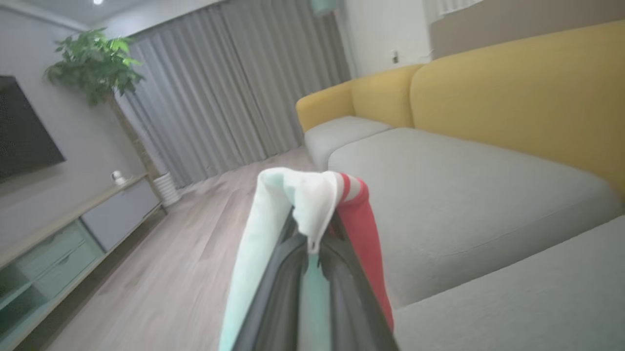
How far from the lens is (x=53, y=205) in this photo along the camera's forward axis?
1743 millimetres

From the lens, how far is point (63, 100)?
210.9 cm

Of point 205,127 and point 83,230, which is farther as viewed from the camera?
point 205,127

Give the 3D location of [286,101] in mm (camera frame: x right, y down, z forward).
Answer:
(-373, -1220, 3435)

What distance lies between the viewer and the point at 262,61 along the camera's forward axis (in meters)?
3.209

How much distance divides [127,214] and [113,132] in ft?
4.077

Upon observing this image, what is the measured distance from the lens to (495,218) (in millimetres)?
554

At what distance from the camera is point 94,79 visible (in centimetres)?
222.9

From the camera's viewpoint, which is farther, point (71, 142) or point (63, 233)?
point (71, 142)

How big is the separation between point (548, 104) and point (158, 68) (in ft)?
12.671

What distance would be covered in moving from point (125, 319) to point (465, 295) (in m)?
1.573

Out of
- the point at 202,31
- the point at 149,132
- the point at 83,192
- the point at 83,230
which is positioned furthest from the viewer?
the point at 149,132

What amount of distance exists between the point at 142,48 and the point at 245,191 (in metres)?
2.411

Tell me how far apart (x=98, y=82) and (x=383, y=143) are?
2.823 meters

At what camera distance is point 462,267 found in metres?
0.513

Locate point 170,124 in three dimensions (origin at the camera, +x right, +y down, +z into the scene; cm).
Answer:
(-201.2, -87.9, 333.7)

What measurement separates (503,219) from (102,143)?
129.30 inches

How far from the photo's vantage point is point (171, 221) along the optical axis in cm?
237.2

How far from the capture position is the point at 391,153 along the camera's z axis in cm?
108.5

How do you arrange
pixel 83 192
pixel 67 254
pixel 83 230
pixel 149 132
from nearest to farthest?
pixel 67 254, pixel 83 230, pixel 83 192, pixel 149 132

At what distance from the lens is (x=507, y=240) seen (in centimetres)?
51.5

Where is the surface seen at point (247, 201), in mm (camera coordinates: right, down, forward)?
(-595, 145, 2203)

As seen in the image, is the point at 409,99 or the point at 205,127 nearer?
the point at 409,99
